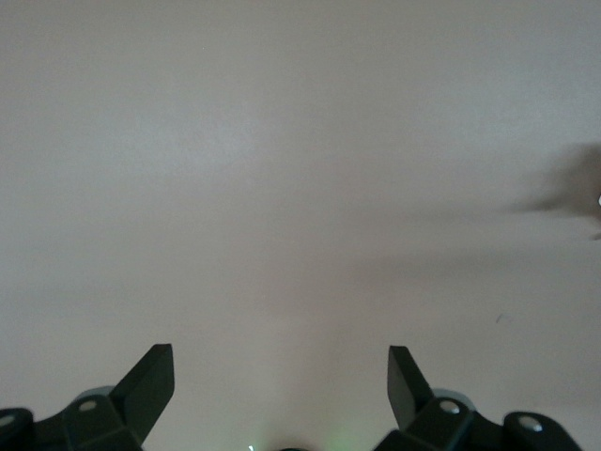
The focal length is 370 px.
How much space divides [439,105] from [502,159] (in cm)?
13.6

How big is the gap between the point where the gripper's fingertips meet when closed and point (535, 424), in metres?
0.101

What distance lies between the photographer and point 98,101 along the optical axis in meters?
0.595

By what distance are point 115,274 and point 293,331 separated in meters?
0.331

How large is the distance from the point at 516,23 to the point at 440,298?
453 mm

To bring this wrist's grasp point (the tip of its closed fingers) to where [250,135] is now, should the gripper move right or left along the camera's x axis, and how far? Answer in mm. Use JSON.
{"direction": "left", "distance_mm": 77}

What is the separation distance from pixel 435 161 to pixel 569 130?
0.713ft

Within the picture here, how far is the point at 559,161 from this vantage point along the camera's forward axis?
1.925ft

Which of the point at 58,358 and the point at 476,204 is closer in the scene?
the point at 476,204

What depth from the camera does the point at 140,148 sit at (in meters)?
0.606

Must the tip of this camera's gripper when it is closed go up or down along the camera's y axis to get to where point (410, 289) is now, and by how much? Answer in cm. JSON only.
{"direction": "down", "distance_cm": 4.2}

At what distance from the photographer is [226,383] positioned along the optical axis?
2.196 feet

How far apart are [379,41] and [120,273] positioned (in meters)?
0.585

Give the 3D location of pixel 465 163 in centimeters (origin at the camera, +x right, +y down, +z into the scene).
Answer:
(26.5, -10.9, 59.2)

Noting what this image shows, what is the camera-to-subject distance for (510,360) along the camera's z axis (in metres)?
0.644

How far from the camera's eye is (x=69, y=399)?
0.686 m

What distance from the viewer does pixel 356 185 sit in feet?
1.982

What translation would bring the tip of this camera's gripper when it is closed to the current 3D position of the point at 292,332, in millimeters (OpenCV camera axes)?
(-9, 121, 485)

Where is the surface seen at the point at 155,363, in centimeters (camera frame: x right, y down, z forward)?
(-5.5, 4.9, 13.3)

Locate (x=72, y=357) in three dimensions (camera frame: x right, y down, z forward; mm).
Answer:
(-430, 238, 672)

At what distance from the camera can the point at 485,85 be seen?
572 millimetres

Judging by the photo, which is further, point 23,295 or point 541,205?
point 23,295

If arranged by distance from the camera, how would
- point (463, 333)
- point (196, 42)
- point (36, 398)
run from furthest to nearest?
1. point (36, 398)
2. point (463, 333)
3. point (196, 42)

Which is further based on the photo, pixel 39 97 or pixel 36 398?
pixel 36 398

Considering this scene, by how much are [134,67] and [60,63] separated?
0.123 metres

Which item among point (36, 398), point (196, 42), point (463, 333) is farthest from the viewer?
point (36, 398)

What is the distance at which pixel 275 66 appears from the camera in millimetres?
578
